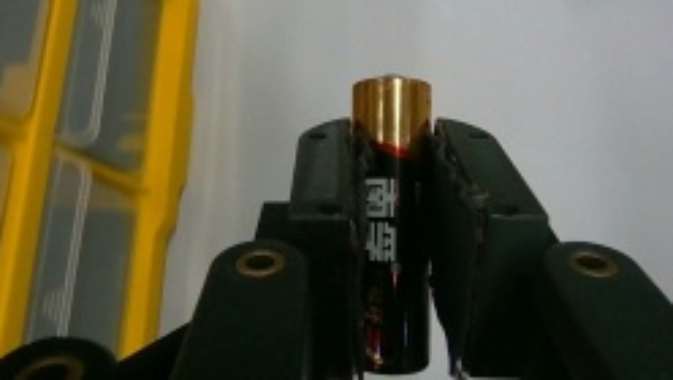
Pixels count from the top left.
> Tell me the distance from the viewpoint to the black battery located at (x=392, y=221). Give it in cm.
~9.6 cm.
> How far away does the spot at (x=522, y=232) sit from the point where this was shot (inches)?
~2.9 in.
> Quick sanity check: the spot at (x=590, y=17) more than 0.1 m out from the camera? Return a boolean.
True
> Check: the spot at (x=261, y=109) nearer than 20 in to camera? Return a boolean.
True
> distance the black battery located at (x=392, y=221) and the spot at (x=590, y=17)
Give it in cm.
~27.1 cm.
